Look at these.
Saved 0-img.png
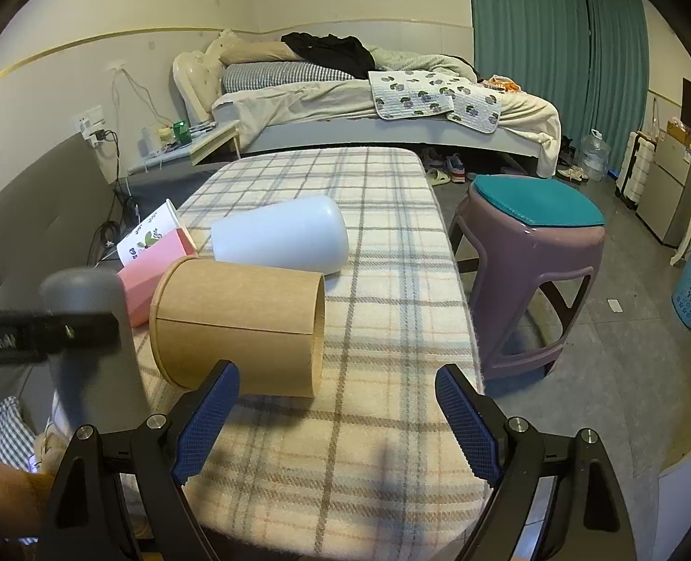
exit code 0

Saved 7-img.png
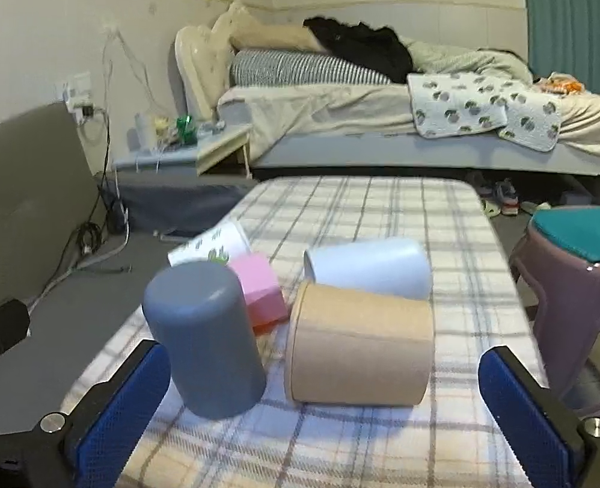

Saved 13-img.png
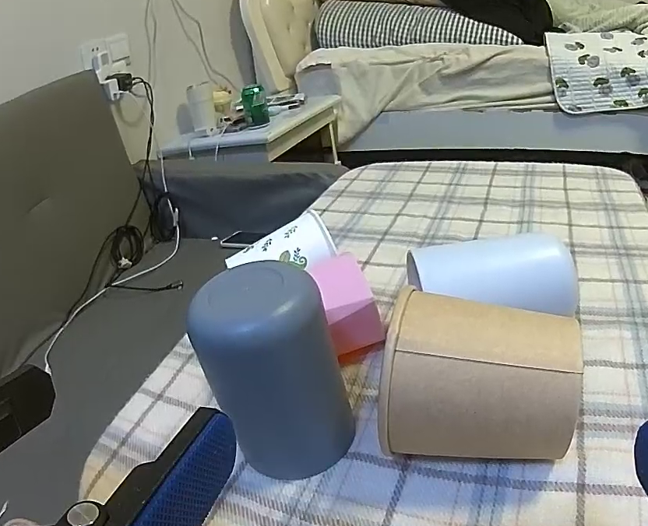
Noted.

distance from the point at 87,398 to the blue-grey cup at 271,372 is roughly 58.8 centimetres
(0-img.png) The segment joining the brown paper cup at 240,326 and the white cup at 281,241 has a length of 9.2 centimetres.
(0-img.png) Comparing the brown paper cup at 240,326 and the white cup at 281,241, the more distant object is the white cup.
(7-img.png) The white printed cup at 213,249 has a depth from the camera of 36.8 centimetres.
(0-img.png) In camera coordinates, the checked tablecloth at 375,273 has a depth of 24.8 centimetres.
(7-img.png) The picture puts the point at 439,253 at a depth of 41.8 centimetres.
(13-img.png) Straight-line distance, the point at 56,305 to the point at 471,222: 80.3 centimetres.
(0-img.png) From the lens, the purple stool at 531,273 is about 40.3 centimetres away.
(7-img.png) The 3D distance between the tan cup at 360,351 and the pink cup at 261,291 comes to 11.8 centimetres.
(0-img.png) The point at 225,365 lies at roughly 10.2 centimetres from the camera.
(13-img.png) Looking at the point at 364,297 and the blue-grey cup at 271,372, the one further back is the point at 364,297.
